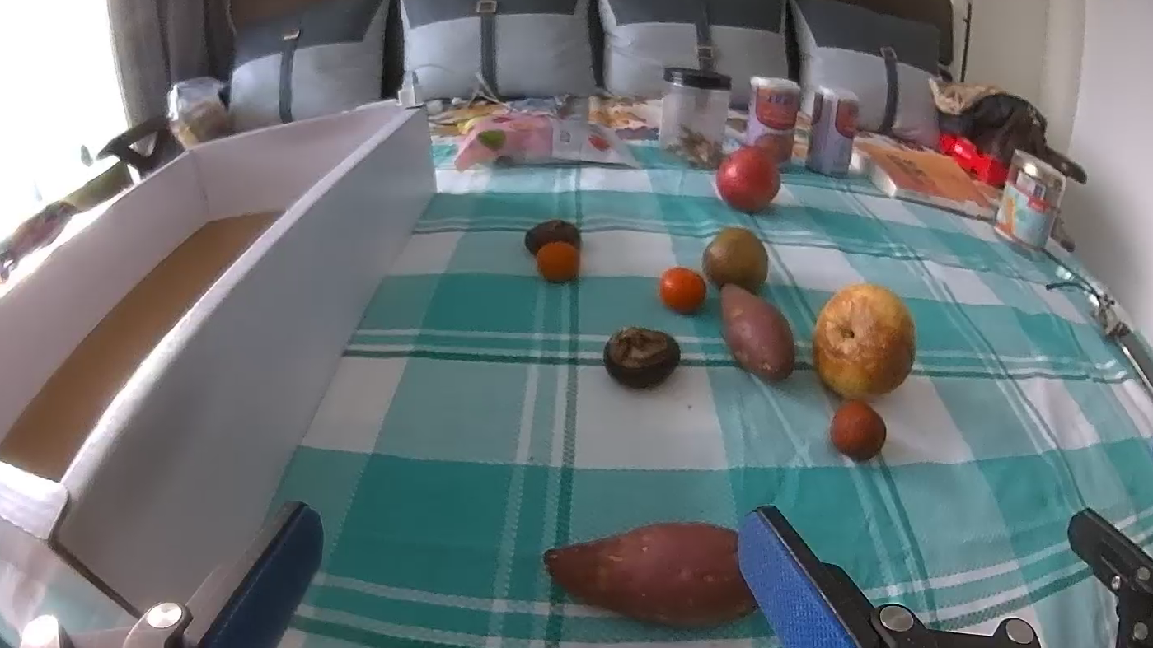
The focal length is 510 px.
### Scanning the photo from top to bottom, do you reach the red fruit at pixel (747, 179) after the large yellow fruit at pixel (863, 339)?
no

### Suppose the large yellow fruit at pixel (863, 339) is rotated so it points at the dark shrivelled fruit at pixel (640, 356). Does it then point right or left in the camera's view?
left

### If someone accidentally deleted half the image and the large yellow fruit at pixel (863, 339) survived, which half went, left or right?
left

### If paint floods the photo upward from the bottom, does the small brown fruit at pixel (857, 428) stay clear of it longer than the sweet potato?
yes

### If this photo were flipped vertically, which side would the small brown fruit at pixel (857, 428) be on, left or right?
right

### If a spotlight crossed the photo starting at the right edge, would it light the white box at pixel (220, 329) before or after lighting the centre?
after

